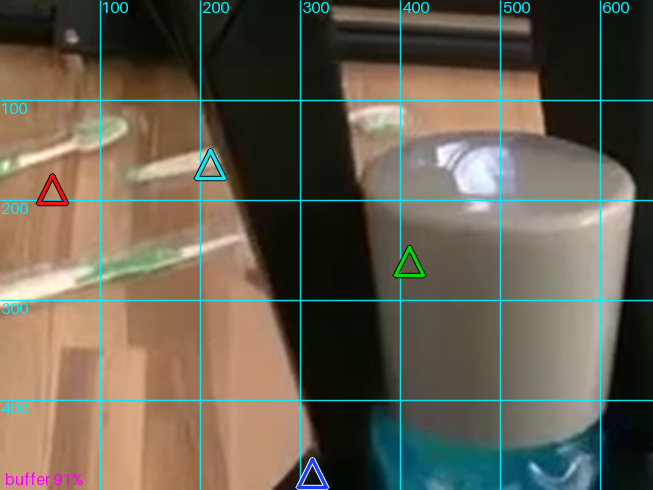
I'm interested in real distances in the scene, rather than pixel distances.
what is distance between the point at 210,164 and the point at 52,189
About 3.7 inches
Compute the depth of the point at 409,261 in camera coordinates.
About 3.0 inches
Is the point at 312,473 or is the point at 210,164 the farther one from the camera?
The point at 210,164
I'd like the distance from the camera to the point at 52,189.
About 23.1 inches
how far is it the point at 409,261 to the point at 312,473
About 0.9 inches
